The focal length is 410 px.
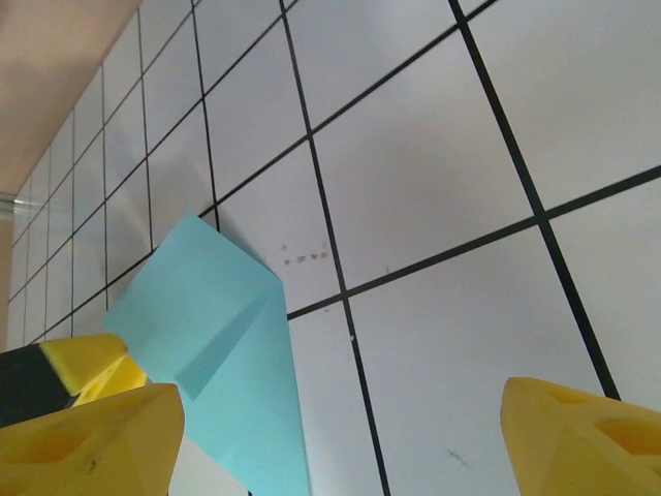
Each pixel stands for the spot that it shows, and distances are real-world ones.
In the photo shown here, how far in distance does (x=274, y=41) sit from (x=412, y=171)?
6.17 inches

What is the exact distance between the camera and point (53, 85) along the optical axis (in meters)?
0.569

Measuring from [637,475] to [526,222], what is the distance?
116 millimetres

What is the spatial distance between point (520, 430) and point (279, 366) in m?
0.165

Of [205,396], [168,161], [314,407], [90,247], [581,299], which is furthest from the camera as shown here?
[90,247]

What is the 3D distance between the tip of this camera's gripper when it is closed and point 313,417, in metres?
0.134

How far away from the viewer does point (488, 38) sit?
177 mm

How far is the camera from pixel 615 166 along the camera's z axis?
141 mm

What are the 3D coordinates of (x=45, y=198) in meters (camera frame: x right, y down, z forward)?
(-0.428, -0.080, 0.608)

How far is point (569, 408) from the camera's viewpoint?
7.3 cm

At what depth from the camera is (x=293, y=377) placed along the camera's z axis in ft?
0.750

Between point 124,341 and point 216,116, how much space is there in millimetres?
178

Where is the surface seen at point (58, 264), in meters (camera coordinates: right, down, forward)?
(-0.359, 0.015, 0.534)

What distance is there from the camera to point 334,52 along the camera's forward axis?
239 mm

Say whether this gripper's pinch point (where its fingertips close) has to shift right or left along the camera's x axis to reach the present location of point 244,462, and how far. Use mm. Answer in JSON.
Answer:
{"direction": "left", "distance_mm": 50}

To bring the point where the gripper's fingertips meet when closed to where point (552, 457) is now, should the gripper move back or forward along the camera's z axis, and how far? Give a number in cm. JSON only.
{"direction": "back", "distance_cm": 2.0}

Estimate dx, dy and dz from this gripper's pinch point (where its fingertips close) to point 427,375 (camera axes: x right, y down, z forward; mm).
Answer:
(40, 19, 84)

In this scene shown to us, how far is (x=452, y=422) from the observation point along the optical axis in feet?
0.547

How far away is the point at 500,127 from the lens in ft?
0.554

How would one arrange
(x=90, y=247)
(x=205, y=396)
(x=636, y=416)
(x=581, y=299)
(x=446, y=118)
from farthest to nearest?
(x=90, y=247) → (x=205, y=396) → (x=446, y=118) → (x=581, y=299) → (x=636, y=416)

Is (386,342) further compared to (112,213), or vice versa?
(112,213)

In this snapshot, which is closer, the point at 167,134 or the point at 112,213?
the point at 167,134

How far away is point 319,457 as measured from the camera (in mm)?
210

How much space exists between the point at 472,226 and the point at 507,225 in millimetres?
14

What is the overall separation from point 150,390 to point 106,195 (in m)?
0.429

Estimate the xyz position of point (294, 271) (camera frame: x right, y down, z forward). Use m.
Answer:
(-0.021, 0.011, 0.238)

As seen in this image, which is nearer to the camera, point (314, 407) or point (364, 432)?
point (364, 432)
